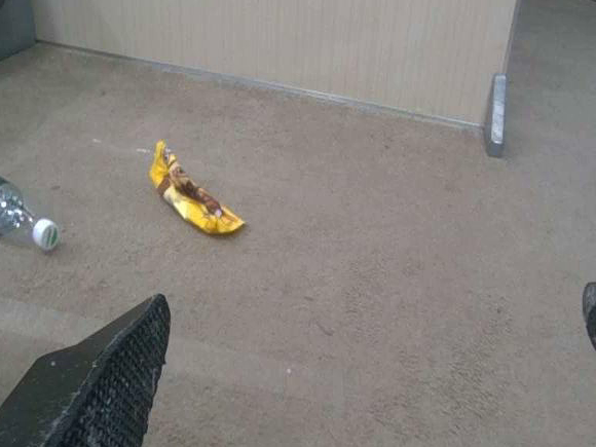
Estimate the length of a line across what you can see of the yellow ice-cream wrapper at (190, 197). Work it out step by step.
Physical span ≈ 19.4 cm
Edge pixels: (153, 159), (227, 234)
Span in the image = sqrt((227 - 153)^2 + (234 - 159)^2) = 105 px
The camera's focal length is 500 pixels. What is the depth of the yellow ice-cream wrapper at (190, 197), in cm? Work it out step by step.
Distance = focal length * physical span / span in the image = 500 * 19.4 / 105 = 92.4 cm
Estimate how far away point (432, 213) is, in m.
0.970
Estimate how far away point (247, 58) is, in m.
1.324
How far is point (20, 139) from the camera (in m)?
0.986
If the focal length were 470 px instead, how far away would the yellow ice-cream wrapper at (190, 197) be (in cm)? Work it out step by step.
Distance = focal length * physical span / span in the image = 470 * 19.4 / 105 = 86.8 cm
